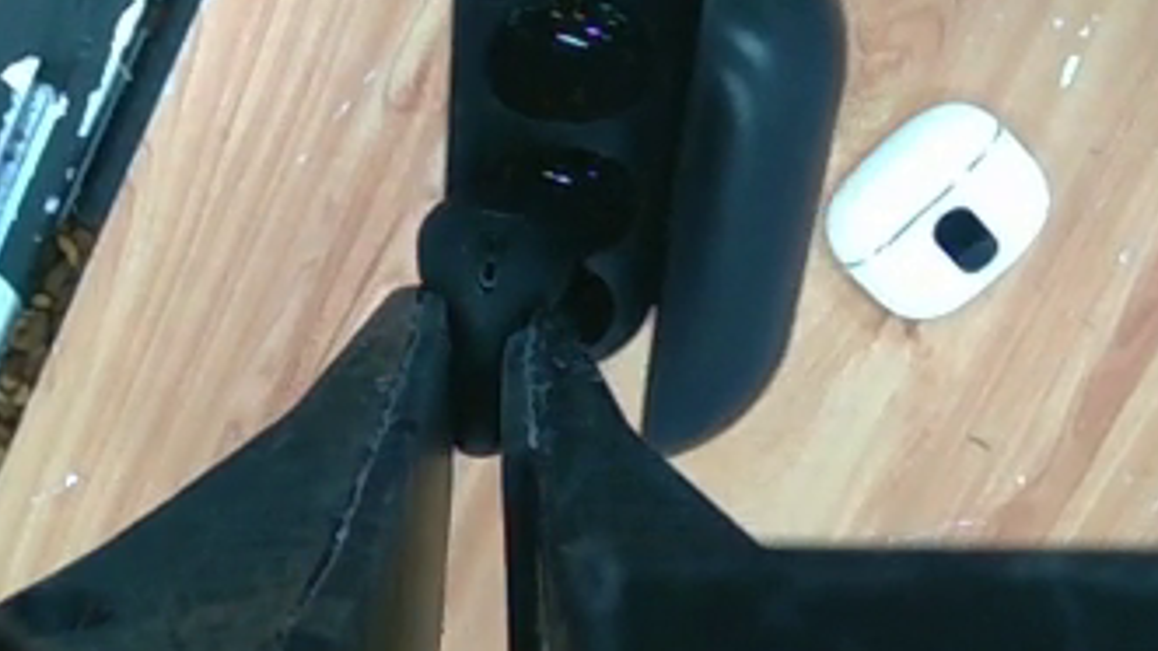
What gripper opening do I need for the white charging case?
Roughly 2.1 in.
